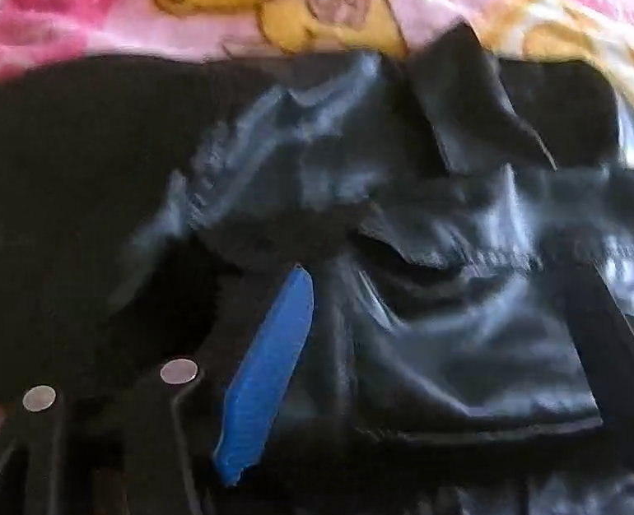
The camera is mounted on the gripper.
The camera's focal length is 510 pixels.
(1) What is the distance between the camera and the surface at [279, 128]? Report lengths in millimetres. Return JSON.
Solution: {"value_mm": 234}
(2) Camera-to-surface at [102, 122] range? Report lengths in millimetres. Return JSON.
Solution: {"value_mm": 211}
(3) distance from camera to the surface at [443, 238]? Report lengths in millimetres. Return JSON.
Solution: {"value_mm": 206}
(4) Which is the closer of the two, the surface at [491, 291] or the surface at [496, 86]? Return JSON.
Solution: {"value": "surface at [491, 291]"}
